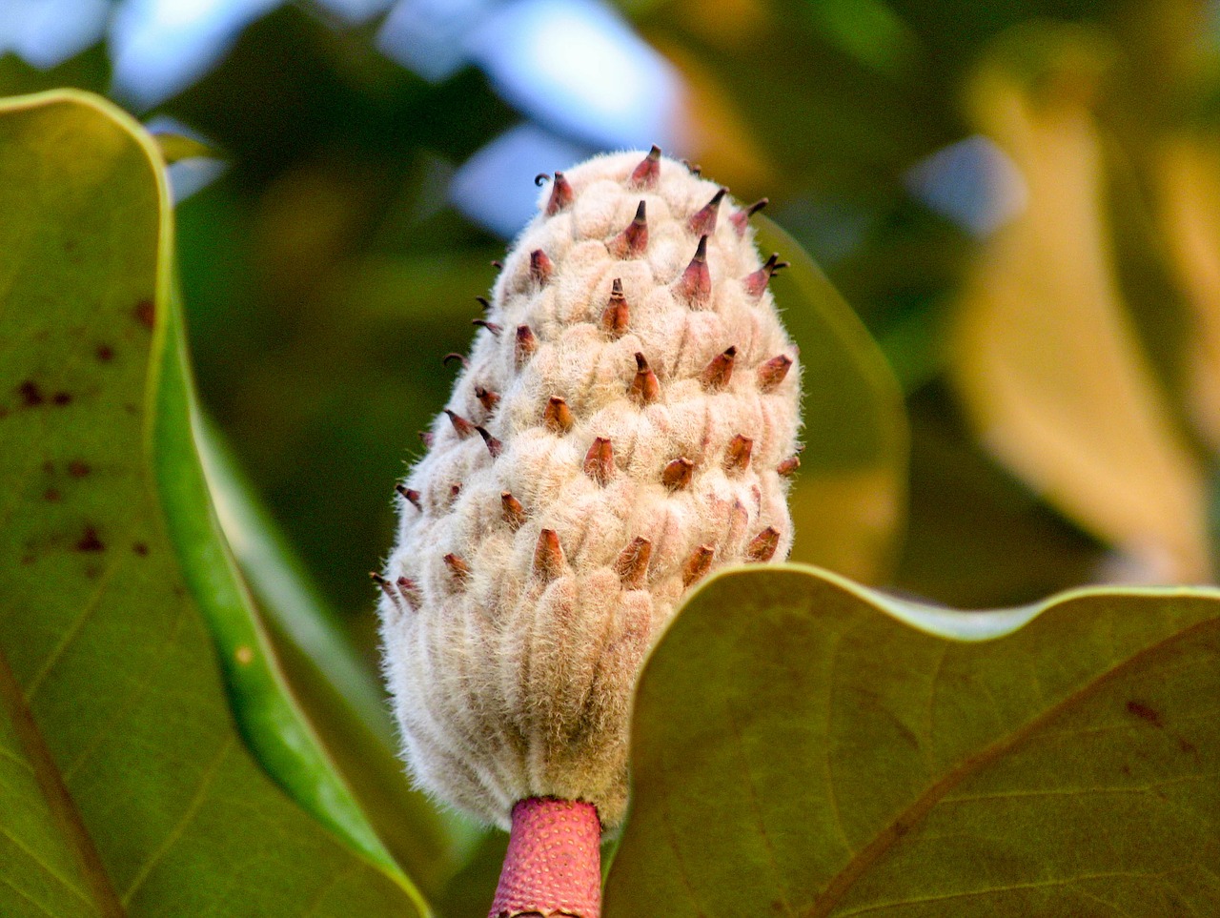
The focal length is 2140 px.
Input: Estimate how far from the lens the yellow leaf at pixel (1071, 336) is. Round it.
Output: Maybe 0.41 m.
